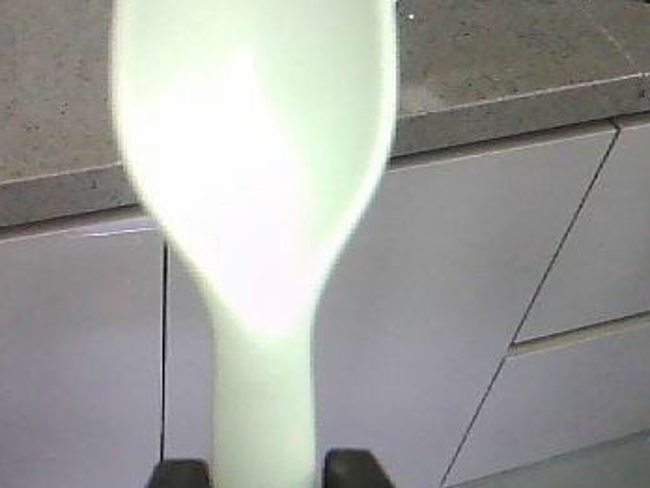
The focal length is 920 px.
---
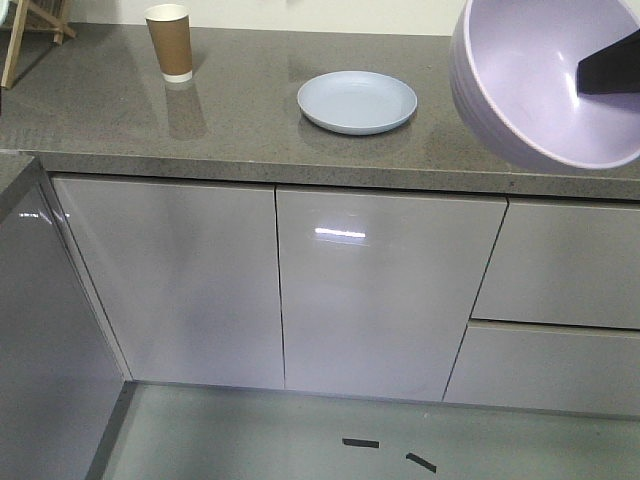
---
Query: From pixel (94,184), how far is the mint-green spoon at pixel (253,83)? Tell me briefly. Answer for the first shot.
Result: Just about 0.526 m.
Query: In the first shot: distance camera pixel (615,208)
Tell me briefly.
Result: I'd say 0.919 m.
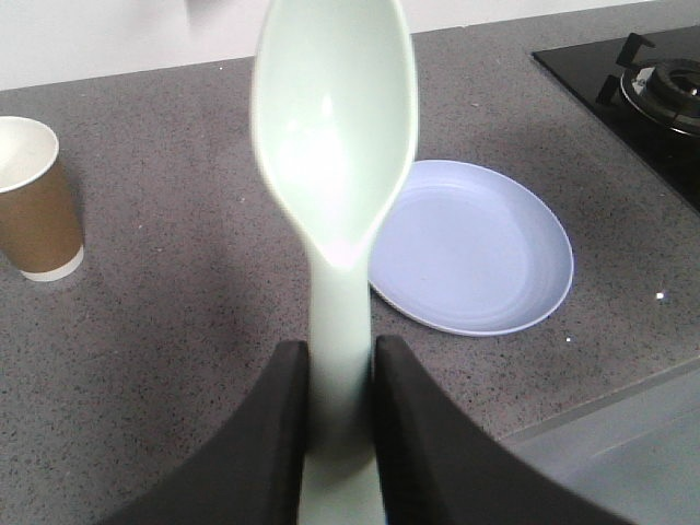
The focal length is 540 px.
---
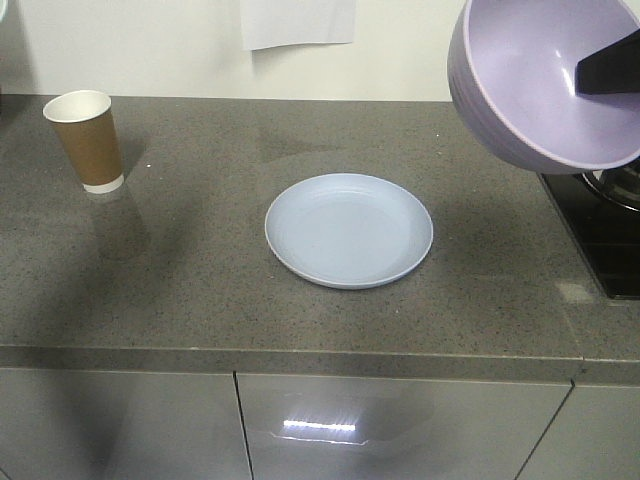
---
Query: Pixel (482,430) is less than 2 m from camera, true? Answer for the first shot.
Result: Yes.
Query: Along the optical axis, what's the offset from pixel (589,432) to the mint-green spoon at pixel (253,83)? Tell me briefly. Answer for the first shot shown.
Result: That's about -1.235 m.
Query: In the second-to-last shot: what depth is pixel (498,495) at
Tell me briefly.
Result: It's about 0.063 m away.
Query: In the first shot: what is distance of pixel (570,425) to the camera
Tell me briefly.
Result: Depth: 1.310 m.
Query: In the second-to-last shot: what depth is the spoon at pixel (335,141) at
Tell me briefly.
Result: That's 0.126 m.
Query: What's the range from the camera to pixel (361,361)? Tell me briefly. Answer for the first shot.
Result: Its depth is about 0.963 m.
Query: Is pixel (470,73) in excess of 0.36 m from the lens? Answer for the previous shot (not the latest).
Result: Yes.
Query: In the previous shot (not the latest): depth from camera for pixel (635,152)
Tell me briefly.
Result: I'd estimate 0.699 m.
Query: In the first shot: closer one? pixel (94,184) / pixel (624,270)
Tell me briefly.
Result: Pixel (94,184) sits closer.
